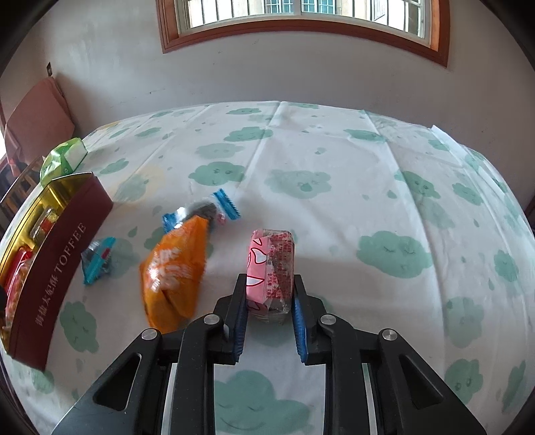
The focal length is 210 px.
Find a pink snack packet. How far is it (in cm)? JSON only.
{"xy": [270, 268], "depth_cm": 10.4}
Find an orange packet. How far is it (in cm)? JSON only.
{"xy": [173, 268], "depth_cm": 10.5}
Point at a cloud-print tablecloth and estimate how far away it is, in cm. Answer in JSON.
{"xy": [368, 187], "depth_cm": 19.5}
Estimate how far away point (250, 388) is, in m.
0.09
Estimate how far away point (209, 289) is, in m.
0.13
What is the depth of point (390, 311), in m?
0.12
